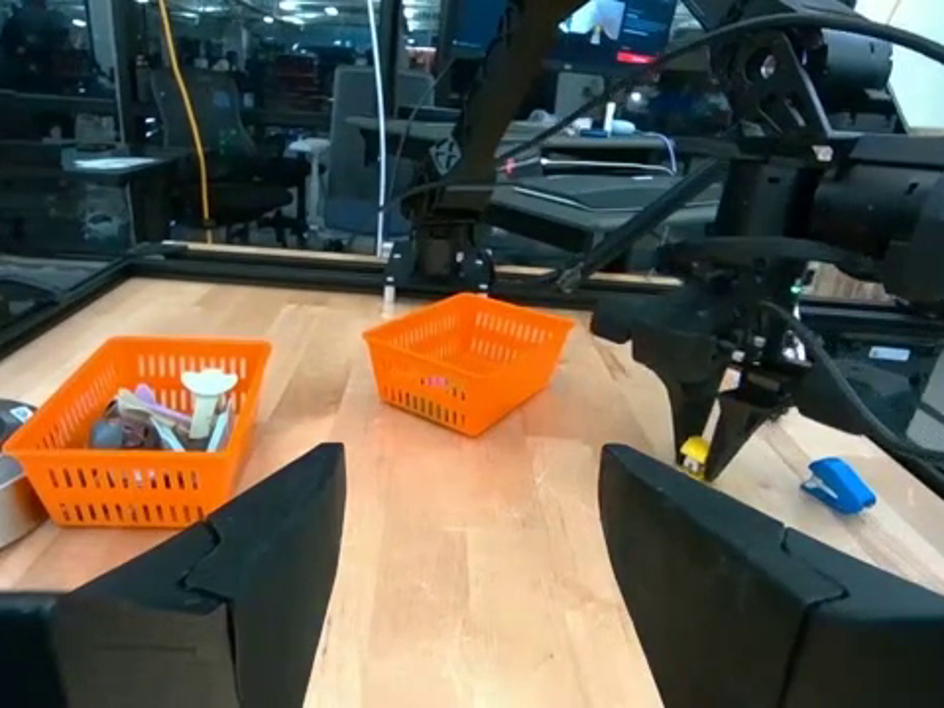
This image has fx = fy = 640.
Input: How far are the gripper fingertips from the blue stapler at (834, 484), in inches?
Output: 16.3 inches.
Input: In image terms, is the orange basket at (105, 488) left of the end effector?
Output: Yes.
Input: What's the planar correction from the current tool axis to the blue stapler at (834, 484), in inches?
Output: 10.6 inches right, 6.4 inches down.
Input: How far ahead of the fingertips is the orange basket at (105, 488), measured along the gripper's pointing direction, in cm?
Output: 19.1 centimetres.
